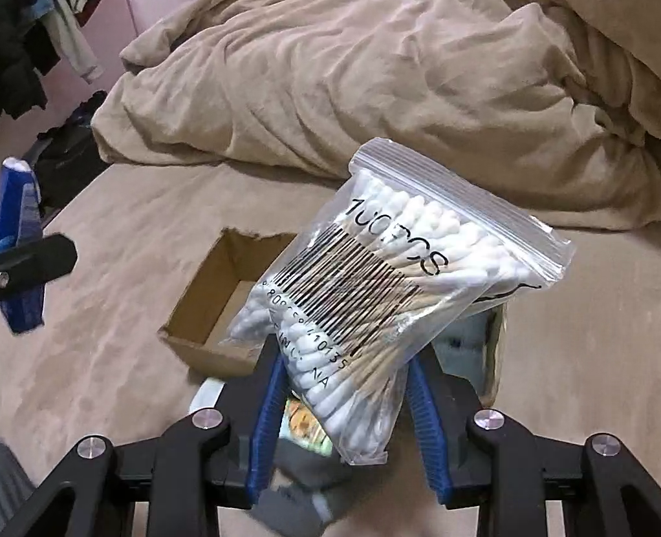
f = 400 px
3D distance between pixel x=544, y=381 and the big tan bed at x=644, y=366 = 4 inches.
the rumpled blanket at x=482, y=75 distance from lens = 14 inches.
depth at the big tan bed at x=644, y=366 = 10 inches.
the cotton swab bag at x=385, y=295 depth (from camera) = 4 inches.
